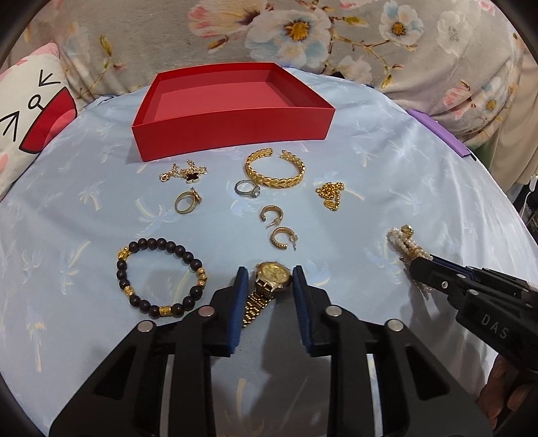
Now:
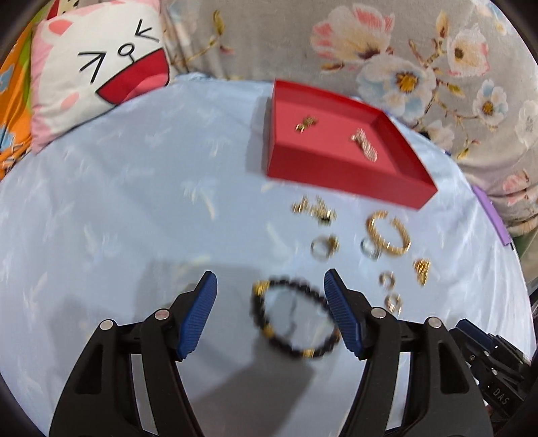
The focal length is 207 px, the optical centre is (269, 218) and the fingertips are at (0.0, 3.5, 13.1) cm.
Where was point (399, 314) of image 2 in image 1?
[297, 250]
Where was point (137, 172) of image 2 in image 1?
[52, 197]
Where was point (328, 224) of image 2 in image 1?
[196, 180]
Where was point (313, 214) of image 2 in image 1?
[181, 176]
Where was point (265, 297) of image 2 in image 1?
[127, 261]
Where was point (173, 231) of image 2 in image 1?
[70, 231]
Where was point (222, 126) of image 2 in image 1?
[114, 134]
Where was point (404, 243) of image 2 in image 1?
[299, 173]
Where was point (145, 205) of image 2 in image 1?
[55, 219]
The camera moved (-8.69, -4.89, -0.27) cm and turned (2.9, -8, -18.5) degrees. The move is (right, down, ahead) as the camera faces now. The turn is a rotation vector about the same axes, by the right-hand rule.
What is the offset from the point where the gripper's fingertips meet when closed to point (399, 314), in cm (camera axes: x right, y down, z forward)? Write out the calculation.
Same point in image 1: (297, 250)
Lens distortion: too large to triangulate
Depth by eye ≈ 14.5 cm
Right of the camera ≈ 11.8 cm
Down from the camera ≈ 8.7 cm
From the fingertips = (right, down, depth) − fingertips = (11.8, 8.7, 14.5) − (0.0, 3.5, 13.1) = (11.8, 5.2, 1.4) cm
Would the fingertips close on that exact spot? no
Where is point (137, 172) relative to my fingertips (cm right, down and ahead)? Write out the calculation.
Same point in image 1: (52, 197)
Lens distortion: too large to triangulate
Depth by eye ≈ 18.9 cm
Right of the camera ≈ -14.4 cm
Down from the camera ≈ -4.9 cm
From the fingertips = (right, down, depth) − fingertips = (-14.4, -4.9, 18.9) − (0.0, 3.5, 13.1) = (-14.4, -8.4, 5.8) cm
Would the fingertips close on that exact spot? no
